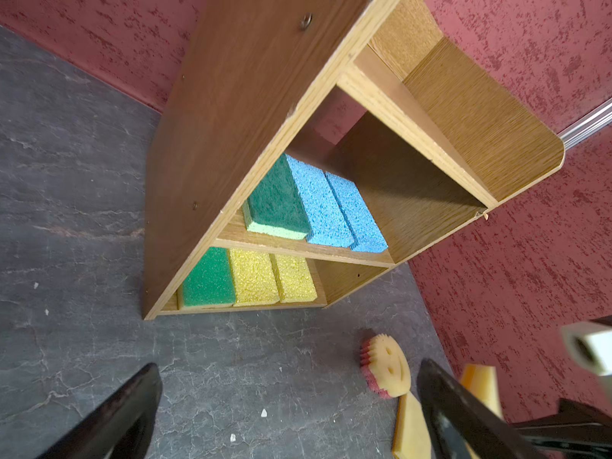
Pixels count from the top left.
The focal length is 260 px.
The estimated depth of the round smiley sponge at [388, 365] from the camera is 492 mm.
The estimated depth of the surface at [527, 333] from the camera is 687 mm.
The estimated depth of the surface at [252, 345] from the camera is 371 mm.
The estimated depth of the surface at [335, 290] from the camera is 489 mm.
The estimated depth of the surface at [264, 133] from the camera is 154 mm.
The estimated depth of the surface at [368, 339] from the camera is 532 mm.
